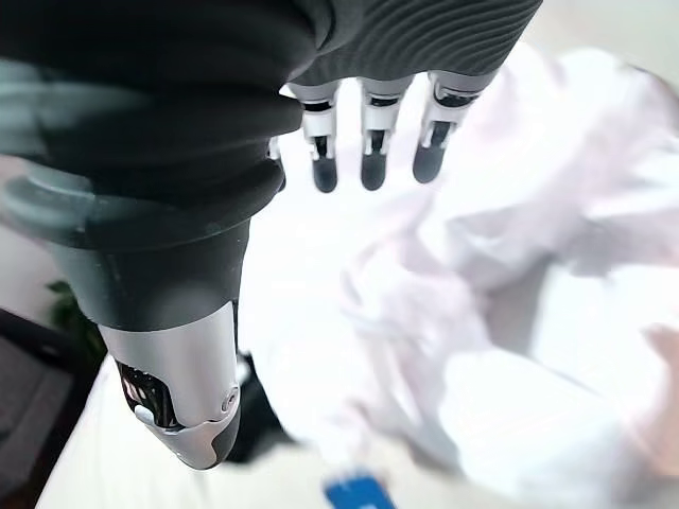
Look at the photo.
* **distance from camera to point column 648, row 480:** 172 millimeters
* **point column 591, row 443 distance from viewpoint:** 183 millimeters
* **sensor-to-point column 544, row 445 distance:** 192 millimeters
